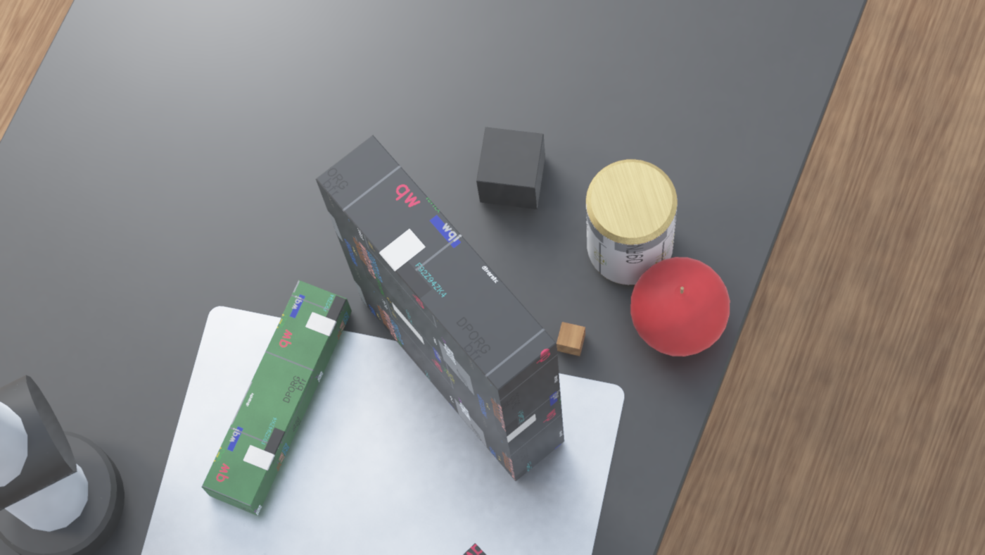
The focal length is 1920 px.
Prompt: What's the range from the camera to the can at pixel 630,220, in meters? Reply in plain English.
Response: Depth: 1.55 metres.

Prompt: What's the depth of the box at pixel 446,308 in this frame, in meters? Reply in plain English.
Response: About 1.35 metres.

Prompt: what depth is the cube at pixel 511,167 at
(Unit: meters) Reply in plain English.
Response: It's 1.63 metres away.

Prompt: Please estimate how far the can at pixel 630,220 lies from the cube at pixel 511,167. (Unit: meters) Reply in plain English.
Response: My estimate is 0.14 metres.

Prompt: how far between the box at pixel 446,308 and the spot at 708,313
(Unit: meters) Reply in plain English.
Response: Best guess: 0.30 metres.

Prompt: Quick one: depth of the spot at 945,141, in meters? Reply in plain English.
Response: I'd estimate 2.50 metres.

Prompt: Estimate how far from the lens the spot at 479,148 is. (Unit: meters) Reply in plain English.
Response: Looks like 1.70 metres.

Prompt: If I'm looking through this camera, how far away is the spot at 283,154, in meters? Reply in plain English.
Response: About 1.71 metres from the camera.

